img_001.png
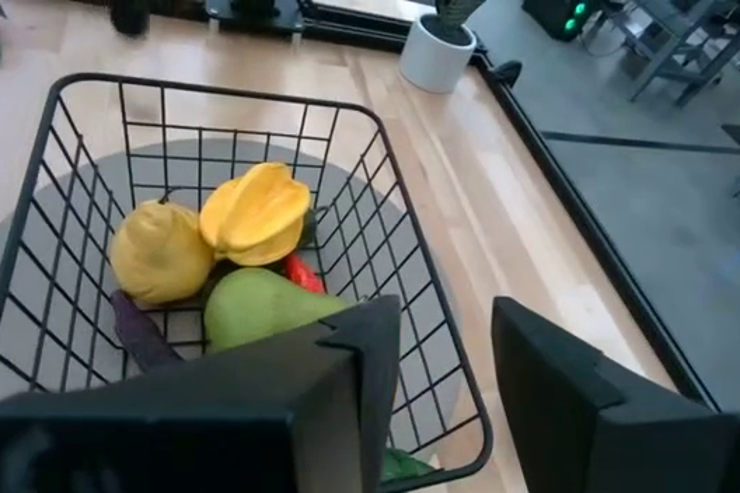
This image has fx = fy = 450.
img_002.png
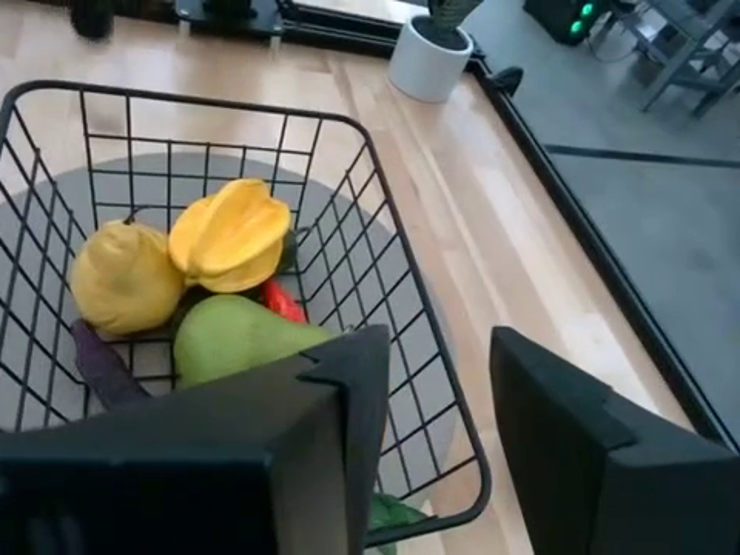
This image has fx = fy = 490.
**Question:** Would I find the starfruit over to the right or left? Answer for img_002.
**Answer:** Left.

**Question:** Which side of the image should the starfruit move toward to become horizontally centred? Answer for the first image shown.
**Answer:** Right.

